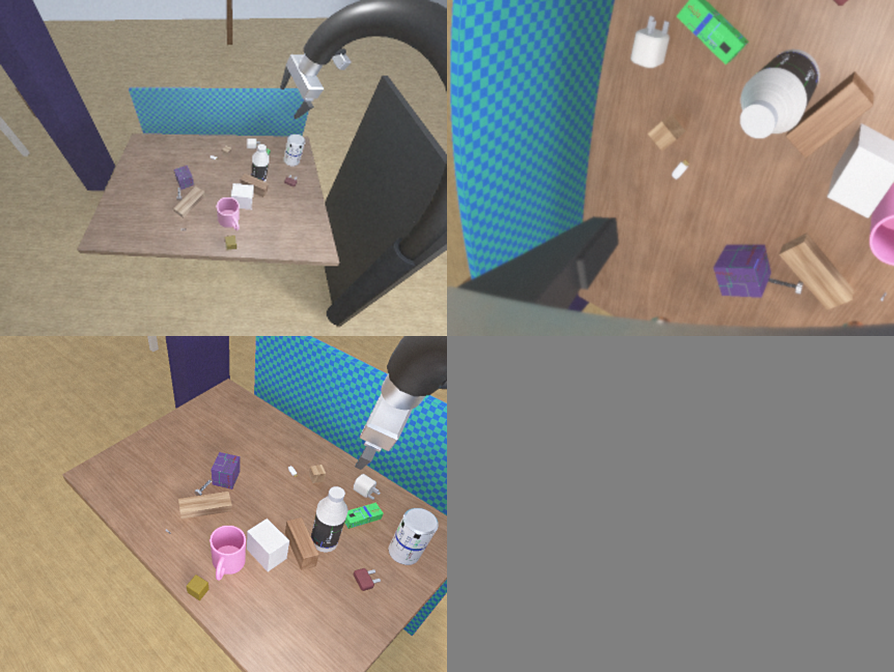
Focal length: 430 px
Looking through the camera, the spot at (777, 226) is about 0.587 m away.
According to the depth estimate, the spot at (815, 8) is 0.438 m from the camera.
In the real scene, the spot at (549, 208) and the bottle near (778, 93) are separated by 0.665 m, point to point.
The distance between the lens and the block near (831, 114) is 0.435 m.
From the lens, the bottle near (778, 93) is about 0.362 m away.
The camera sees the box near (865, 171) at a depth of 0.421 m.
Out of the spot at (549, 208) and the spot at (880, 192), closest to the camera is the spot at (880, 192).
